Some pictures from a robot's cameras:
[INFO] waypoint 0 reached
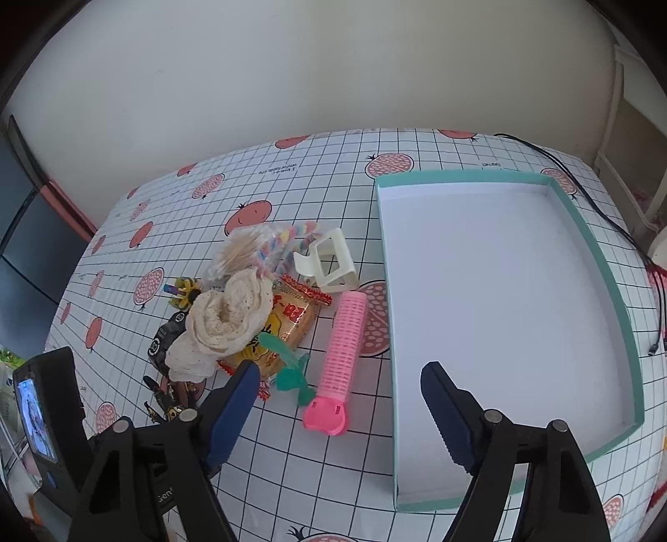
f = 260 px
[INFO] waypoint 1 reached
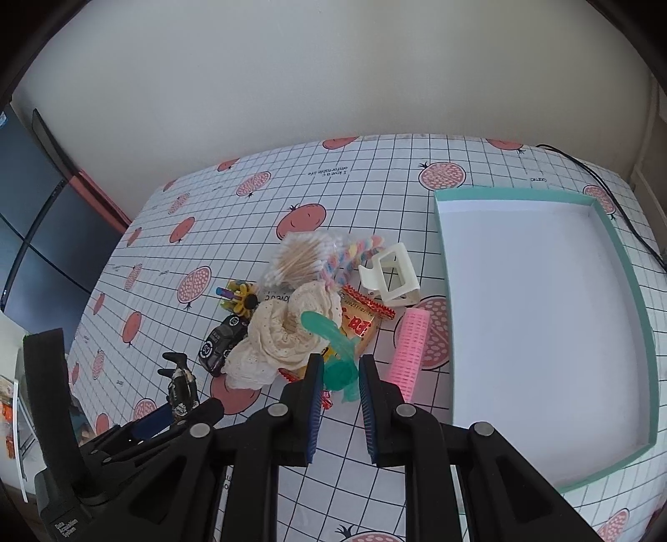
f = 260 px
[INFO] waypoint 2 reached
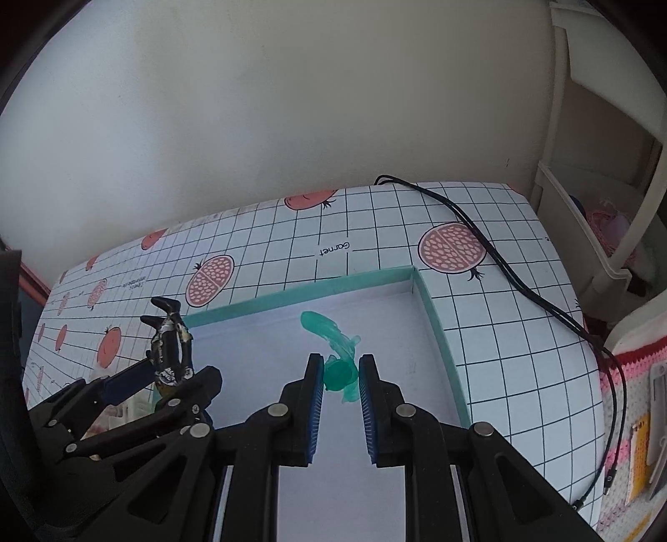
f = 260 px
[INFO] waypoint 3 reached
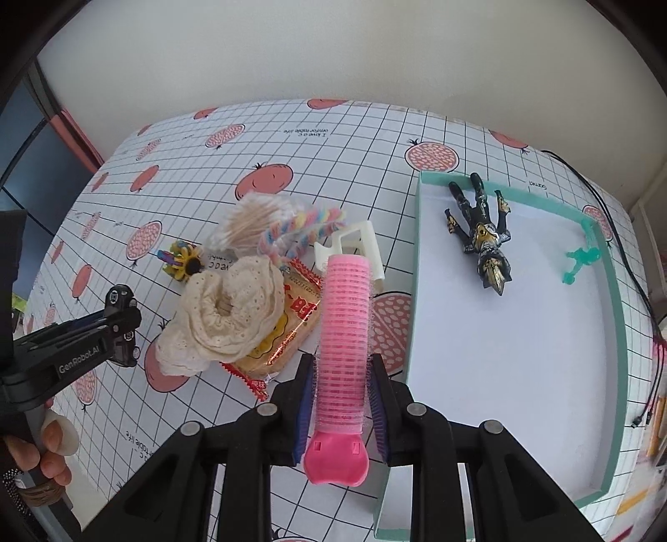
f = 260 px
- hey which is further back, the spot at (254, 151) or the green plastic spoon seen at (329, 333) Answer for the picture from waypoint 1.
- It's the spot at (254, 151).
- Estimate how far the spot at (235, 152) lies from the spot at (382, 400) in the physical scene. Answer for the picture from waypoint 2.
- It comes to 396mm.
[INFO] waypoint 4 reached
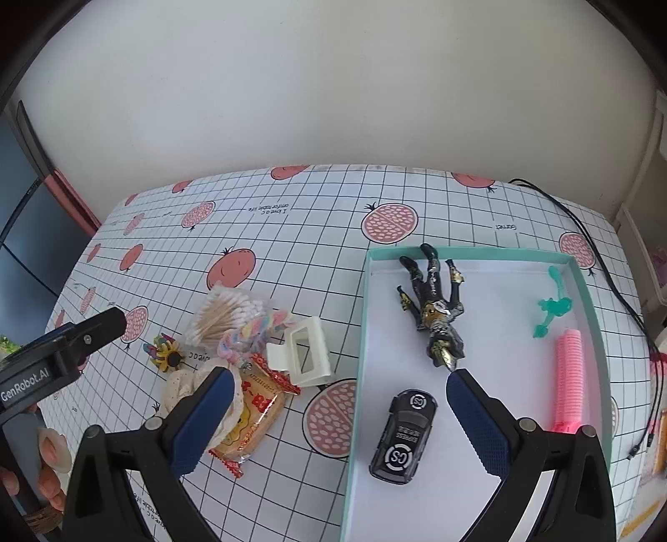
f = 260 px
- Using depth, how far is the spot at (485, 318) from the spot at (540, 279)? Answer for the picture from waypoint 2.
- 79mm
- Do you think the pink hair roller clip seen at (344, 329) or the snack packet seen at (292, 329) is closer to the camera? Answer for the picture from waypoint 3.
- The pink hair roller clip sits closer.
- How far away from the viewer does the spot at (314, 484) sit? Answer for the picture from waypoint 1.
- It's about 174mm away.
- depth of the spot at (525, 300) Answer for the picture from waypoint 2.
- It's about 180mm away.
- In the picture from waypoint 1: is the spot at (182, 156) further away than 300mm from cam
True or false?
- true
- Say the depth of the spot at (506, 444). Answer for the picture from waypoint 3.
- I'd estimate 54mm.
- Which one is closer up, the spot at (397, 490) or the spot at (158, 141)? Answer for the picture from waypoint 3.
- The spot at (397, 490).
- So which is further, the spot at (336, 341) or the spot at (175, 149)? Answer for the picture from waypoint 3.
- The spot at (175, 149) is further away.
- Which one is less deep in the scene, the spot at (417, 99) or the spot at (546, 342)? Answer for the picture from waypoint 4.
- That's the spot at (546, 342).
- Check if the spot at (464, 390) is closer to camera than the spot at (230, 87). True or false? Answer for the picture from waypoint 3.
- true
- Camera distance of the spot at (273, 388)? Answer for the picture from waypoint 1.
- It's roughly 229mm from the lens.
